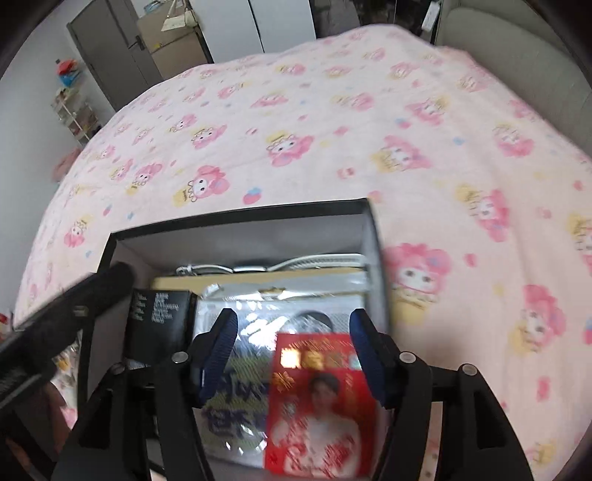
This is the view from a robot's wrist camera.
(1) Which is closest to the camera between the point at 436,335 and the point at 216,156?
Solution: It's the point at 436,335.
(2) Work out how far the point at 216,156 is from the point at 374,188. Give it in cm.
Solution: Estimated: 28.8 cm.
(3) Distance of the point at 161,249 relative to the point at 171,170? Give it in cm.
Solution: Straight line: 24.7 cm.
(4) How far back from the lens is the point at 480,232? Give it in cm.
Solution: It's 22.0 cm away.
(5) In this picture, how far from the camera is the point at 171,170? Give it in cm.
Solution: I'd say 39.8 cm.
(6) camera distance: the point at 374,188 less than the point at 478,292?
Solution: no
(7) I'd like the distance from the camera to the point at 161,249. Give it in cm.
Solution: Its depth is about 24.0 cm.
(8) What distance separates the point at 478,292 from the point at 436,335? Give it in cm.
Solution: Straight line: 7.5 cm.
